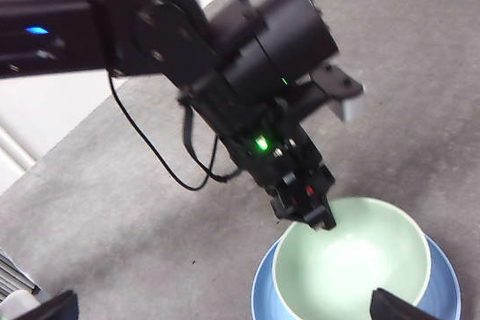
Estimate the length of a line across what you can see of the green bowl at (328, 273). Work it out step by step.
Physical size ~ 14.0 cm
Edge pixels: (288, 309), (415, 222)
Apparent size = sqrt((415 - 288)**2 + (309 - 222)**2) = 154 px
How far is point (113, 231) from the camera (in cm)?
61.0
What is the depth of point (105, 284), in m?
0.550
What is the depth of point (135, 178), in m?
0.670
